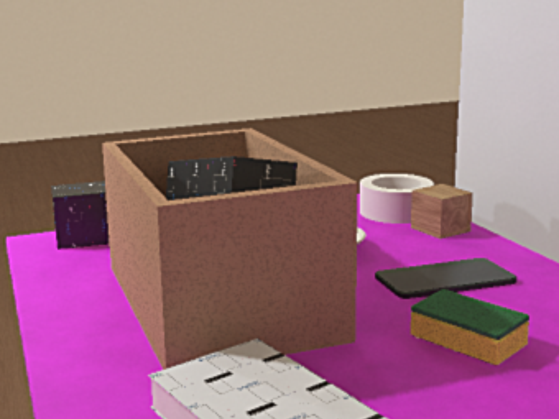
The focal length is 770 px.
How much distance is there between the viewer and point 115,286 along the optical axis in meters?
0.950

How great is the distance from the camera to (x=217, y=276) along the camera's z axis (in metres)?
0.734

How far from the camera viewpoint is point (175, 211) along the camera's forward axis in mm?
699

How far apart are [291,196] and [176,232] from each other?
0.116 metres

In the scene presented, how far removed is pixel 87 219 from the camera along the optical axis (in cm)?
107.8

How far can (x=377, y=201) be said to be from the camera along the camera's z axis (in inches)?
46.67

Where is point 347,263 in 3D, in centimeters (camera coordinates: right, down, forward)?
(6.6, 5.4, 78.4)

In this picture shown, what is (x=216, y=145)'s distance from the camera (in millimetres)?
1002

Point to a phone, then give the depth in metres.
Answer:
(444, 276), 0.962 metres

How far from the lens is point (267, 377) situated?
0.678m

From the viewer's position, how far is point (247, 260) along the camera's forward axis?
74.1 cm

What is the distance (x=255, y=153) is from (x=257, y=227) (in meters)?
0.265

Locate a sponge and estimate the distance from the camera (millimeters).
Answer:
[471, 326], 777 millimeters

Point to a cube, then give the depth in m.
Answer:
(441,211), 1.103 m

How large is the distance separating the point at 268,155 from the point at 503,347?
34.4 centimetres

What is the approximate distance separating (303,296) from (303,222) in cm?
7.7

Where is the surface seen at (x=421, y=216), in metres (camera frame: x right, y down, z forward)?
(0.201, 0.009, 1.137)
